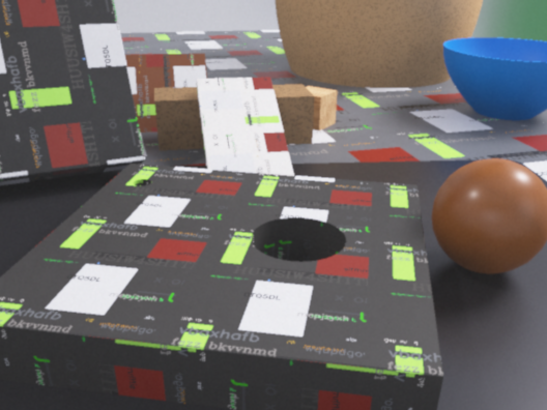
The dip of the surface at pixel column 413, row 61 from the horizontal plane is 74°.
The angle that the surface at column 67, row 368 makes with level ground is 90°.
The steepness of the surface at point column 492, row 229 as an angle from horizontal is 77°.
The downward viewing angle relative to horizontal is 24°.
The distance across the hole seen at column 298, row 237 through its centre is 4 cm.
